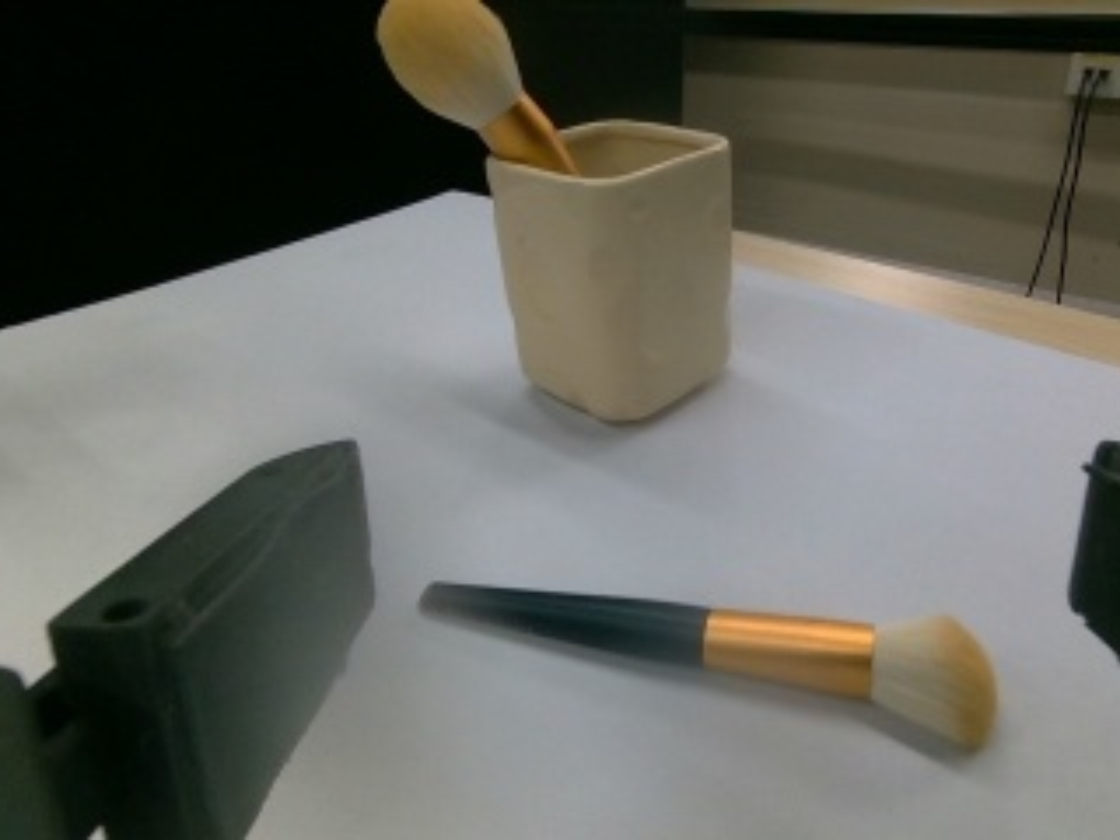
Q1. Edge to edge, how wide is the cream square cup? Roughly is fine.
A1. About 97 millimetres

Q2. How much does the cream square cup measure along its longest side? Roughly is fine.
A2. About 136 millimetres

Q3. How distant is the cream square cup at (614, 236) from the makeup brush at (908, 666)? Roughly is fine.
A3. About 175 millimetres

